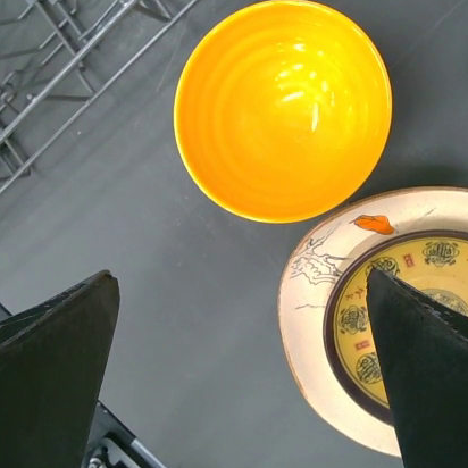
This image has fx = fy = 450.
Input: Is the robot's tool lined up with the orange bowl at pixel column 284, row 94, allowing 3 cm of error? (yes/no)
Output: No
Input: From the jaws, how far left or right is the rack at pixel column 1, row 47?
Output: 20.8 cm to the left
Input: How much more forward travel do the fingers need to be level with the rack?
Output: 27.1 cm
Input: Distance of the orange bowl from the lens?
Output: 29.0 cm
